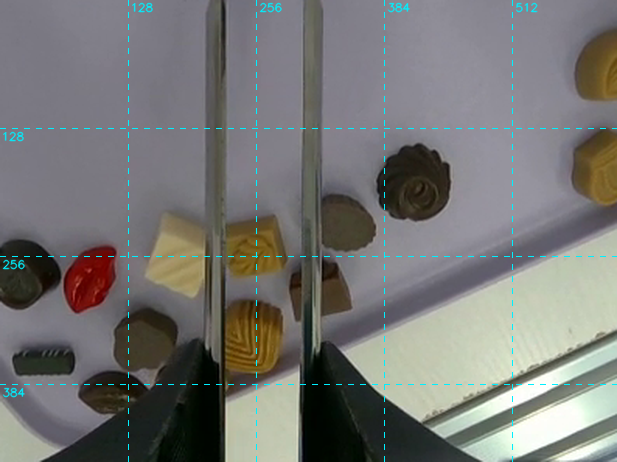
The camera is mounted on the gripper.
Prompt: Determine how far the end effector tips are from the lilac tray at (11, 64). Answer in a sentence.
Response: Distance from the claw tips to the lilac tray at (11, 64) is estimated at 158 millimeters.

